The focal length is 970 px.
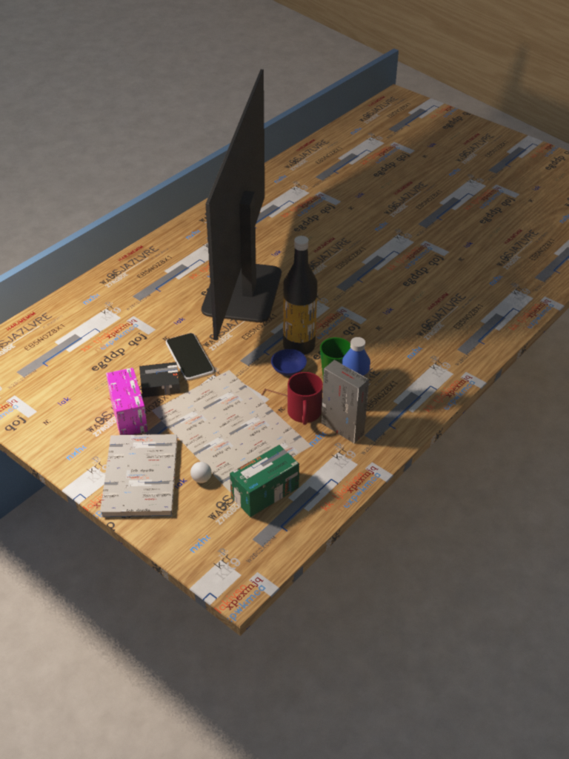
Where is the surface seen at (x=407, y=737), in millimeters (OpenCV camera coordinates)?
(283, 823, 2227)

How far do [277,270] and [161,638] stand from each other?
38.15 inches

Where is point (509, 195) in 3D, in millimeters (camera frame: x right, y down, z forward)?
(637, -522, 2748)

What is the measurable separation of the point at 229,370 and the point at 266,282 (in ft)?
1.052

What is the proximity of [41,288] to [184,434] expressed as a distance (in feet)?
1.962

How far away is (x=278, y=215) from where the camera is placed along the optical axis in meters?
2.670

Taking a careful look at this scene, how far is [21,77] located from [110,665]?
3.136 m

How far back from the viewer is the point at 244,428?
209.0cm

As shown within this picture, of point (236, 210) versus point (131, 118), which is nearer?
point (236, 210)

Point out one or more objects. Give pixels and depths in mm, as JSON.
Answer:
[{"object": "box", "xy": [127, 402], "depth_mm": 2033}]

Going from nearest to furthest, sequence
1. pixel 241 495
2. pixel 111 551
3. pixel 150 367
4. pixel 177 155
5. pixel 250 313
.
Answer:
pixel 241 495 → pixel 150 367 → pixel 250 313 → pixel 111 551 → pixel 177 155

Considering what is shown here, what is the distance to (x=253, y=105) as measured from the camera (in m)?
2.249

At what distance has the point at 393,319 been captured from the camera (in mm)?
2354

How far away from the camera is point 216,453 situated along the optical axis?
2.039 meters

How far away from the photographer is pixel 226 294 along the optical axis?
219.8 cm

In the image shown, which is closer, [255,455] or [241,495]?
[241,495]

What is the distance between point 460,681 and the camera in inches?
91.72

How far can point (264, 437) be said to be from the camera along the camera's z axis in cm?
207.2
